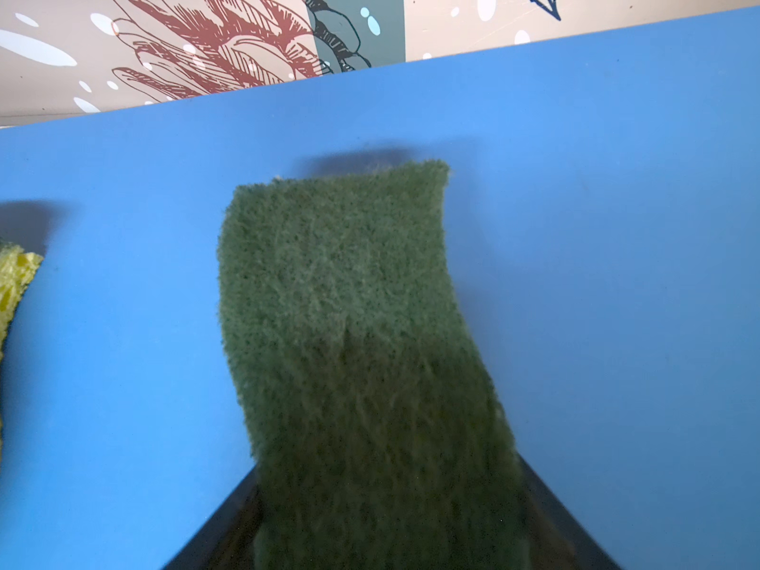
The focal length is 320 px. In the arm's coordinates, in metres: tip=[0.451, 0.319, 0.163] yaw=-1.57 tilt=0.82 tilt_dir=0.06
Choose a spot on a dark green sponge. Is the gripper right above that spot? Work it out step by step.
Dark green sponge: pixel (355, 346)
Going straight down, the gripper lands at: (388, 459)
Error right in the image ≈ -0.005 m
Error up in the image ≈ 0.028 m
Image right, in the arm's axes = (cos(yaw), sin(yaw)) = (cos(-1.57), sin(-1.57)) = (0.001, -1.000)
Image up, in the arm's axes = (-sin(yaw), cos(yaw)) = (1.000, 0.001)
Move = error right * image right + error up * image up = -0.005 * (0.001, -1.000) + 0.028 * (1.000, 0.001) = (0.028, 0.005) m
Goal = tip + move = (0.451, 0.319) + (0.028, 0.005) = (0.479, 0.324) m
Length of the move = sqrt(0.028^2 + 0.005^2) = 0.028 m
Lined up (within 0.02 m)? 0.028 >= 0.02, so no
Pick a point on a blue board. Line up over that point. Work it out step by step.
Blue board: pixel (627, 247)
Going straight down, the gripper lands at: (388, 459)
Error right in the image ≈ 0.089 m
Error up in the image ≈ 0.065 m
Image right, in the arm's axes = (cos(yaw), sin(yaw)) = (cos(-1.57), sin(-1.57)) = (0.001, -1.000)
Image up, in the arm's axes = (-sin(yaw), cos(yaw)) = (1.000, 0.001)
Move = error right * image right + error up * image up = 0.089 * (0.001, -1.000) + 0.065 * (1.000, 0.001) = (0.065, -0.089) m
Goal = tip + move = (0.451, 0.319) + (0.065, -0.089) = (0.516, 0.230) m
Length of the move = sqrt(0.065^2 + (-0.089)^2) = 0.110 m
Already lined up (within 0.02 m)? 0.110 >= 0.02, so no
